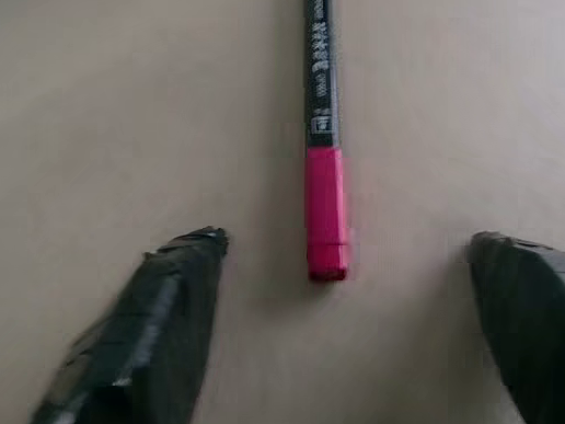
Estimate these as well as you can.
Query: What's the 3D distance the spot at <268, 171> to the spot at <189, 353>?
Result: Roughly 58 mm.
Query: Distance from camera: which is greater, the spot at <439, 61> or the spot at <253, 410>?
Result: The spot at <439, 61>.
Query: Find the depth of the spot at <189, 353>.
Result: Roughly 74 mm.
